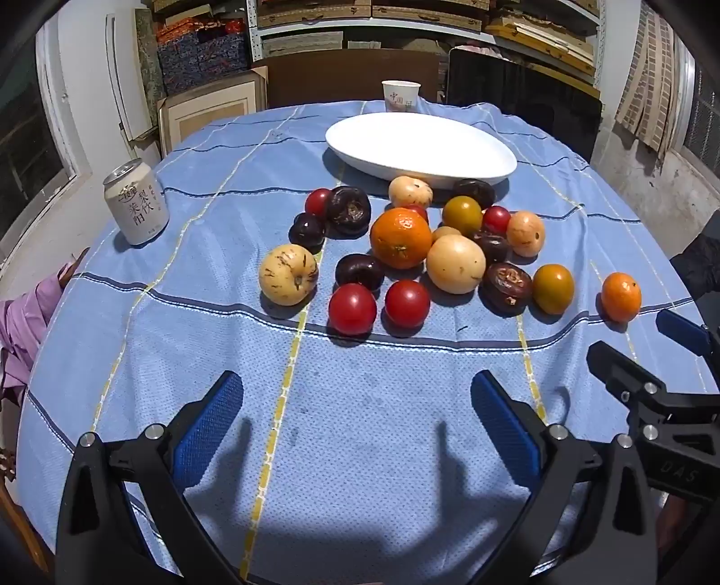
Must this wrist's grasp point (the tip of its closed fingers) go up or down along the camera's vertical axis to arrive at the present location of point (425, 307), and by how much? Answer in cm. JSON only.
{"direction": "up", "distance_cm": 2.8}

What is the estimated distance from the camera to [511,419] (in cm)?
7.2

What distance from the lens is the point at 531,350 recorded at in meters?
0.165

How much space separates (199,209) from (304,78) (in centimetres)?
118.6

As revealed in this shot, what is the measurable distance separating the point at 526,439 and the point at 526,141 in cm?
61.7

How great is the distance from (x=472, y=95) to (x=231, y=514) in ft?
11.283

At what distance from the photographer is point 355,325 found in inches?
6.38

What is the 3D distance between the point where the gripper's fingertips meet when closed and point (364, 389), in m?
0.031

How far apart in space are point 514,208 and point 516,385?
0.714 feet

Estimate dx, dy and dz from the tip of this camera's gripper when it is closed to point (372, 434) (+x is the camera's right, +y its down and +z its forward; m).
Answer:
(0.009, 0.040, 0.007)

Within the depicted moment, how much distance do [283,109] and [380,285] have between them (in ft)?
2.038

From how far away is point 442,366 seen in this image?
0.529ft

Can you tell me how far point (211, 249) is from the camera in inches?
9.18

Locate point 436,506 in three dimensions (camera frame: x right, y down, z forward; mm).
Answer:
(42, 109, 109)

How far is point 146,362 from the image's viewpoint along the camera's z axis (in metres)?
0.156

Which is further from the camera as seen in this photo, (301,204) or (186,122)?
(186,122)

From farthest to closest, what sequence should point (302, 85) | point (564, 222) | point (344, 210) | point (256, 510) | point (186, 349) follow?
1. point (302, 85)
2. point (564, 222)
3. point (344, 210)
4. point (186, 349)
5. point (256, 510)

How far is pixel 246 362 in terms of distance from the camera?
0.542 ft

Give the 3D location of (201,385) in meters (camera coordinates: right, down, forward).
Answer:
(-0.101, 0.058, 0.153)

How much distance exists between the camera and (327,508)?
11.1cm

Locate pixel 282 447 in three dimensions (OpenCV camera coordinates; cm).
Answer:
(-4.0, 8.3, 13.2)

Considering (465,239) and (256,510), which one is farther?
(465,239)

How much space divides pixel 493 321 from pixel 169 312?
25.1cm

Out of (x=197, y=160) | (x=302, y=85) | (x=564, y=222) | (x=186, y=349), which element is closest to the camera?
(x=186, y=349)

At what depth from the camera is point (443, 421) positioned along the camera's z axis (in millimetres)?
140

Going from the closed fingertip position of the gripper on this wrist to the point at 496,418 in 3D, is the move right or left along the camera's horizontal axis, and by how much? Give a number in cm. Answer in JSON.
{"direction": "right", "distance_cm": 5.0}

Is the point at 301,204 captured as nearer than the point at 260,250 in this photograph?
No
